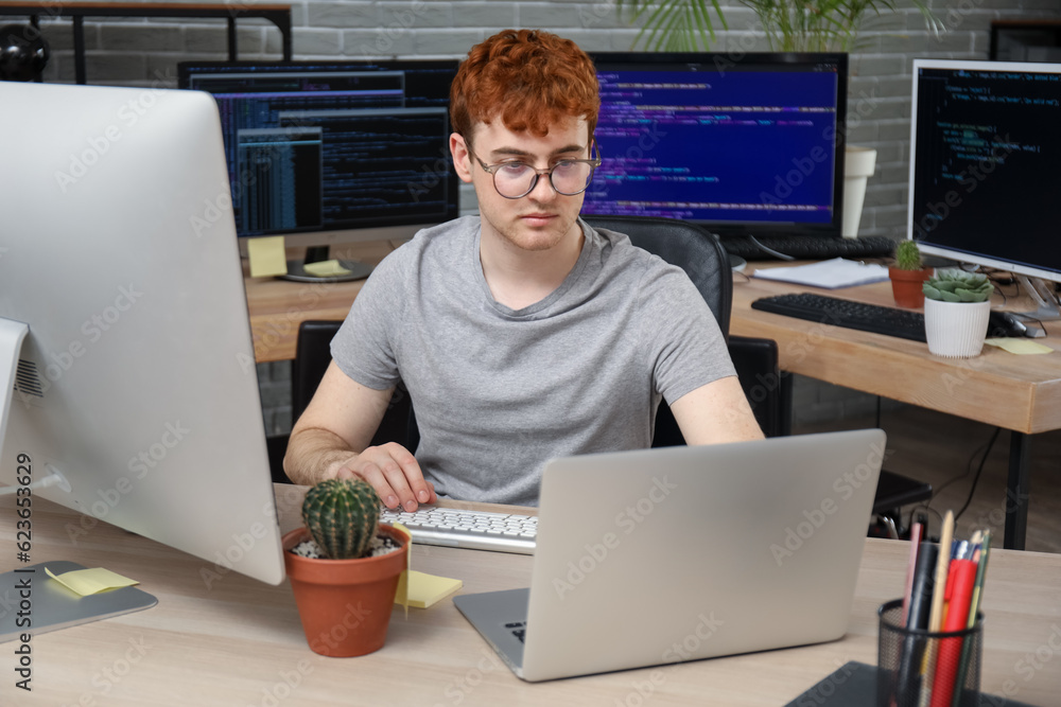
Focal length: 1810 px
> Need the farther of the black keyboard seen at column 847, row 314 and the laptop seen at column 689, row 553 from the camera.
black keyboard
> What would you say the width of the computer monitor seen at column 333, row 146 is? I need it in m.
0.52
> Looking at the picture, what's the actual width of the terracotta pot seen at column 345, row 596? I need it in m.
0.10
